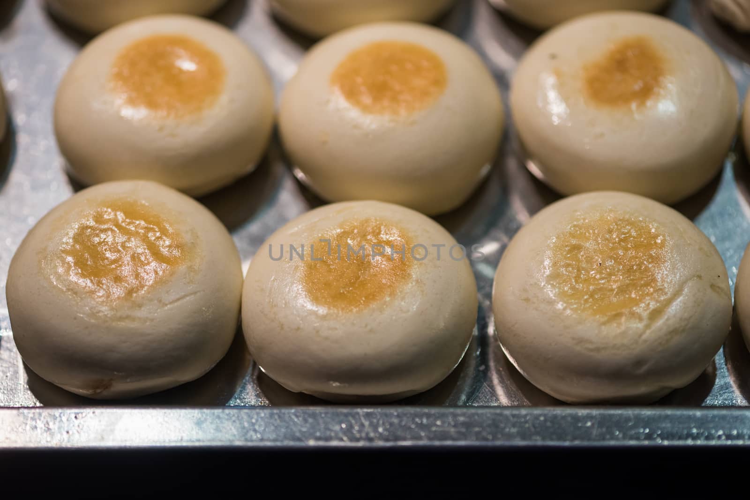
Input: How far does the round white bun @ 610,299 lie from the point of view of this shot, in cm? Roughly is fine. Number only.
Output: 27
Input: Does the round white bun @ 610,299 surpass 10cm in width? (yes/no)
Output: No
